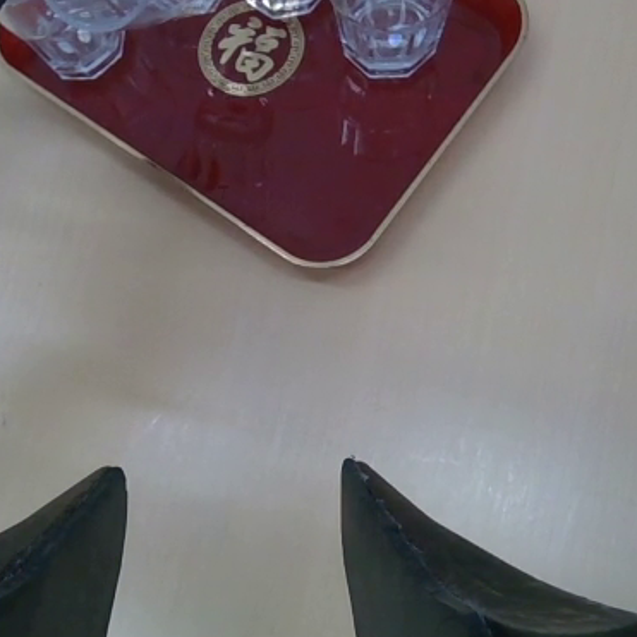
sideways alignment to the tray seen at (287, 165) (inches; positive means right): 0.9
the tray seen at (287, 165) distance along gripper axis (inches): 8.5
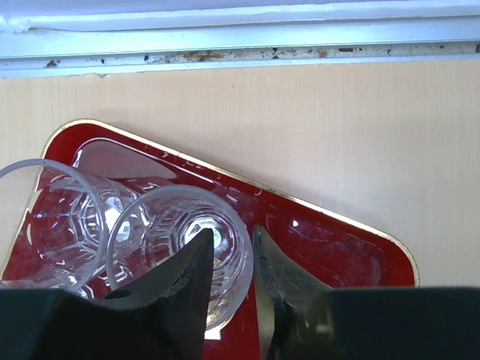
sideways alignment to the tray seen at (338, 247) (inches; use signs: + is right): 2.5
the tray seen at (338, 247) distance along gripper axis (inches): 0.8
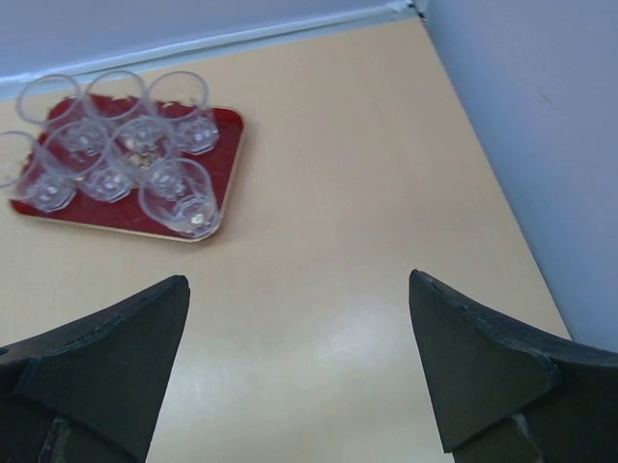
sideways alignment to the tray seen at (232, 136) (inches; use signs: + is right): -3.3
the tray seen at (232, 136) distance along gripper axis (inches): 11.4
